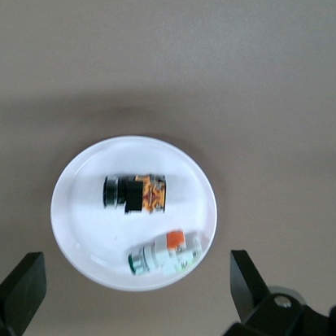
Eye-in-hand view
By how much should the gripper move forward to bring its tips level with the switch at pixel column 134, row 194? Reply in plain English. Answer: Along where the gripper points, the separation between its tips and the switch at pixel column 134, row 194 is 17.0cm.
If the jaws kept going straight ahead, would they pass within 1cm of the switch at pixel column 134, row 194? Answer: No
